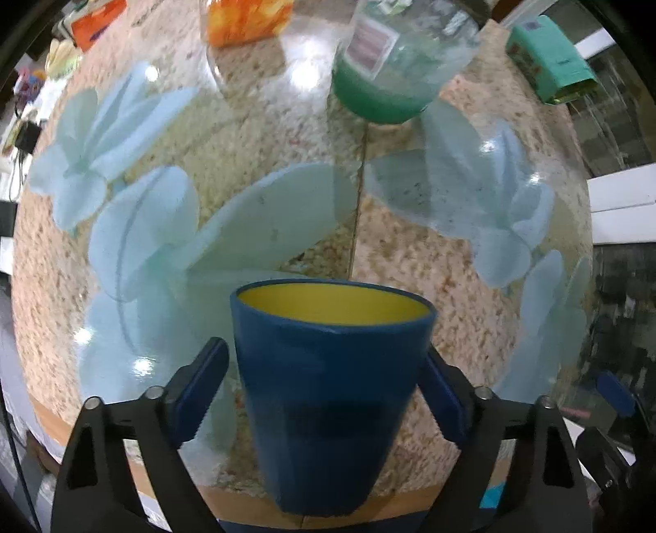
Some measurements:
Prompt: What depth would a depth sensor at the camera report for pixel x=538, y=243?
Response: Around 0.158 m.

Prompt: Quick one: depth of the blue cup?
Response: Around 0.062 m.

